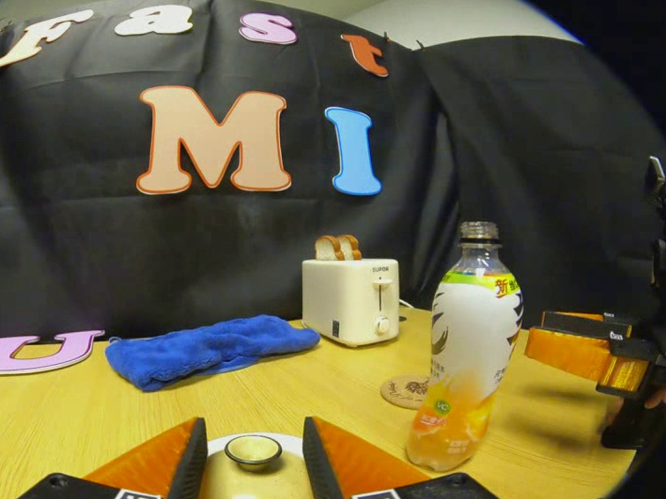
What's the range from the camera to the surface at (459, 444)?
0.143 m from the camera.
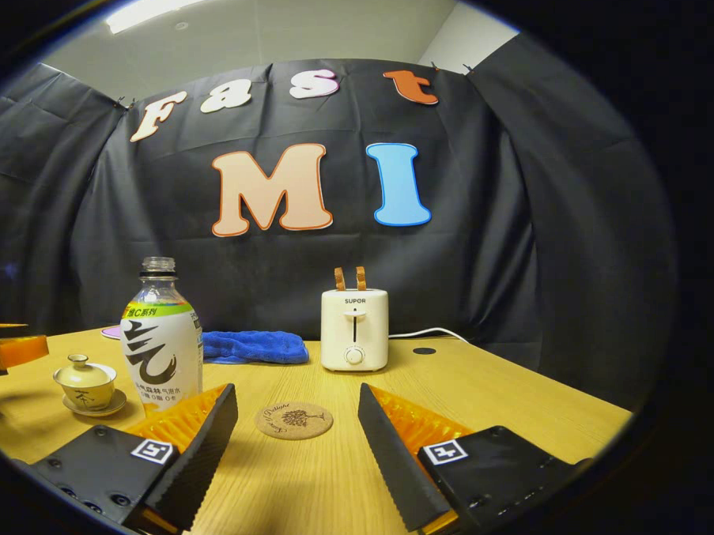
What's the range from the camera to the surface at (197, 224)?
0.731 m from the camera.
